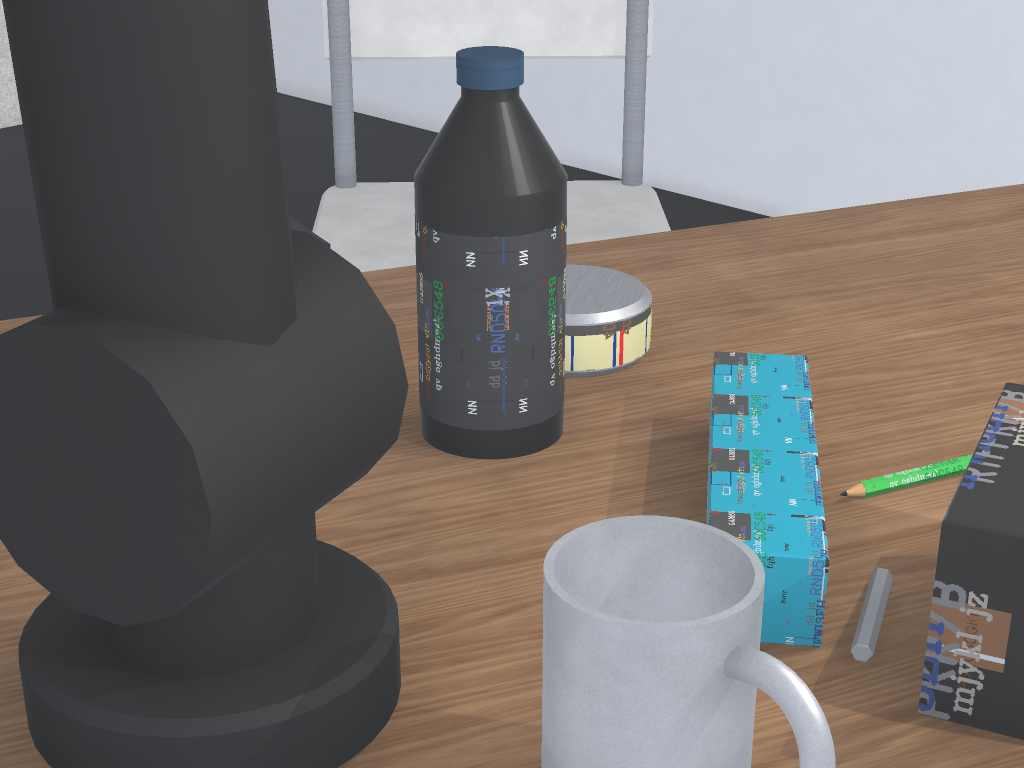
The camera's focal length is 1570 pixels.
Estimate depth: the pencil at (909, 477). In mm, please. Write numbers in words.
Seven hundred eight millimetres.
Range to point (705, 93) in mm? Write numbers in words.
Three thousand four hundred ninety-five millimetres.
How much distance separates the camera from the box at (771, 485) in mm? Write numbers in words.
Six hundred twenty-nine millimetres.
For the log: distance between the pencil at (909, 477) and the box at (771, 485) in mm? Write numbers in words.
One hundred nine millimetres.
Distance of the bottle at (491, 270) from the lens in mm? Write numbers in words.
Six hundred ninety-nine millimetres.
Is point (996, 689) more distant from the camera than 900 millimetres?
No.
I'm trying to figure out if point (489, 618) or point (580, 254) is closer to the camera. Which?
Point (489, 618).
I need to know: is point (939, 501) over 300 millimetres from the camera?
Yes.
